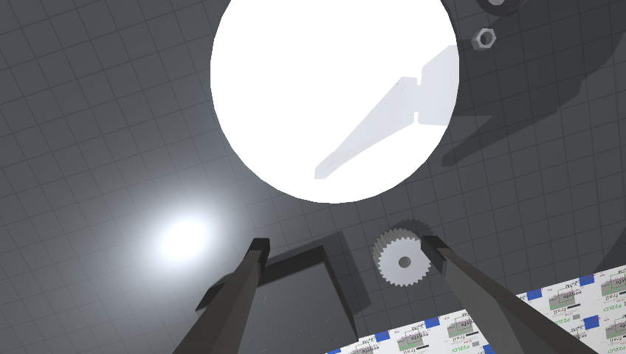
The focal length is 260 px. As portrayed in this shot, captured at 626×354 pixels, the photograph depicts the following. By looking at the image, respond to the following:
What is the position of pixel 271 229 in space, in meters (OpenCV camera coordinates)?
(-0.035, 0.045, 0.218)

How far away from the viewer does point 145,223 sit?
21.5cm

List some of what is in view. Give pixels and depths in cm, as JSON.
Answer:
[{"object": "box", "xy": [295, 308], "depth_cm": 19.9}, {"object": "plate", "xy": [334, 91], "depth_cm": 19.4}, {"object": "nut", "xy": [489, 38], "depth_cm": 18.9}, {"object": "gear", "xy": [396, 249], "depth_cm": 20.3}]

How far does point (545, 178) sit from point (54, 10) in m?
0.40

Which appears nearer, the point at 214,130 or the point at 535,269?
the point at 214,130

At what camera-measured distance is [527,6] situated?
18.9cm

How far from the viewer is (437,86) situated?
18.6 centimetres

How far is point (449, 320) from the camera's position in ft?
3.13

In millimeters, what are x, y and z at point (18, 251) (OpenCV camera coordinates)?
(-250, 64, 219)

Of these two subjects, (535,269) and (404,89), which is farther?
(535,269)

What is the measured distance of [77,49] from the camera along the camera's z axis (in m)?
0.19

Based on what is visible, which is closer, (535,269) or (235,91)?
(235,91)

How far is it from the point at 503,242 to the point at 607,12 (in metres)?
0.19

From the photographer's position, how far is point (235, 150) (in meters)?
0.19

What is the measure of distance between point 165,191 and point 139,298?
103mm

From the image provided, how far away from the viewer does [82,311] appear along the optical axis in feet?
0.76

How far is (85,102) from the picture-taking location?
19.7 centimetres

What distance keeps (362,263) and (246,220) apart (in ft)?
0.35
